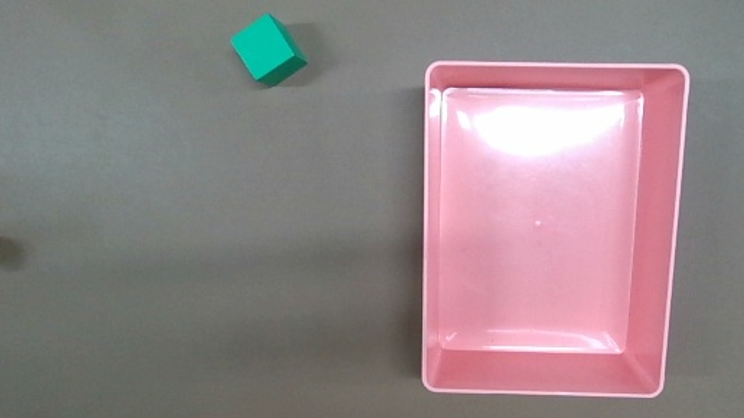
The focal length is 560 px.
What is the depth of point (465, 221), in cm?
63.7
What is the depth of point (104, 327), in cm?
68.4
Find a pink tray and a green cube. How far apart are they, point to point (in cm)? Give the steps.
Pink tray: pixel (554, 159), depth ≈ 61.9 cm
Green cube: pixel (266, 48), depth ≈ 56.3 cm
Offset across the image ≈ 32.0 cm
Depth offset = 61.9 - 56.3 = 5.6 cm
Total distance = √(offset across the image² + depth offset²) = √(32.0² + 5.6²) = 32.5 cm
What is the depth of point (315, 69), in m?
0.616
